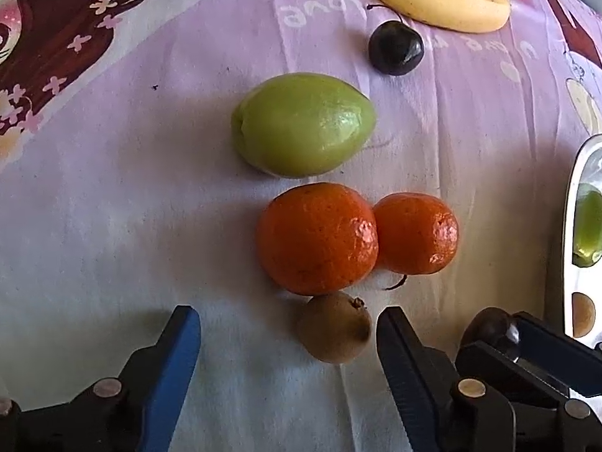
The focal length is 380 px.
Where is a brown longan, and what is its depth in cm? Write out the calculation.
Pixel: (334, 334)
Edges: (305, 350), (363, 302)
Size in pixels = √((363 - 305)² + (350 - 302)²) = 75 px
Real size ≈ 2.5 cm
Depth = focal length · real size / size in pixels = 380 · 2.5 / 75 = 12.7 cm
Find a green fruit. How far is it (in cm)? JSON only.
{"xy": [303, 123], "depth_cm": 12.3}
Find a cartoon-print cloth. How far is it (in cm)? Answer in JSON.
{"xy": [8, 163], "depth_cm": 11.9}
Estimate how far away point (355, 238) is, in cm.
11.8
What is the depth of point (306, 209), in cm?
11.7
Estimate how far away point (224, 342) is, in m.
0.12
